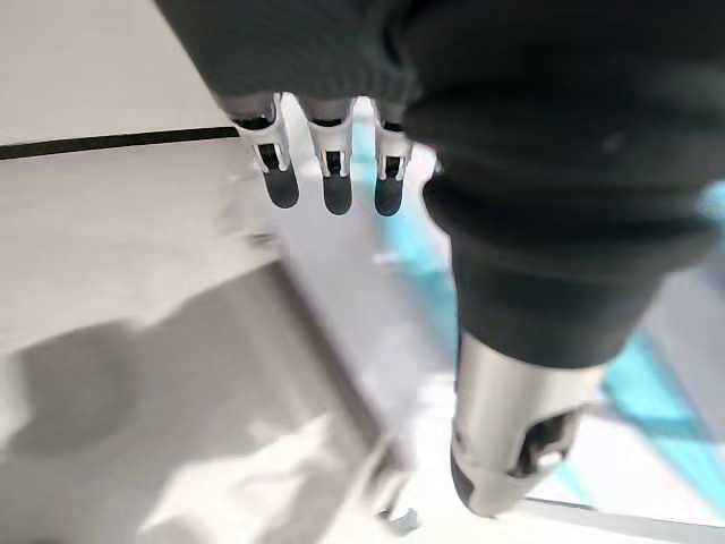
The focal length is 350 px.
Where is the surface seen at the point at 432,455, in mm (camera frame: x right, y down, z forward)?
(101, 205, 452)

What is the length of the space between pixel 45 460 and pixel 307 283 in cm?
42.2

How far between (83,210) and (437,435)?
2.175ft

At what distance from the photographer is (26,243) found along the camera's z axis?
1.761ft

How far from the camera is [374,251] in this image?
38.3cm

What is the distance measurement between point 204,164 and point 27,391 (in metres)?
0.48

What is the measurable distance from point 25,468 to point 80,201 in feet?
1.35

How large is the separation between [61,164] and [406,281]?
2.056 ft

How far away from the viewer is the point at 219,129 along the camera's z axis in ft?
2.50

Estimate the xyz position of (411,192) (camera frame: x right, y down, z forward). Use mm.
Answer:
(52, -97, 318)

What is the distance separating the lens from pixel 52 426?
1.583 feet

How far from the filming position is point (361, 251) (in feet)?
1.31

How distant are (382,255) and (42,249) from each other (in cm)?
54.2

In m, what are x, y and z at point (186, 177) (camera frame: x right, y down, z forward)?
(-0.332, -0.238, 0.690)

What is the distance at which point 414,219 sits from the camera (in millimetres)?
327

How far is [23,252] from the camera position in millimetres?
531

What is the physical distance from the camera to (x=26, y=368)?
0.49 meters

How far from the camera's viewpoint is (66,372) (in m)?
0.51
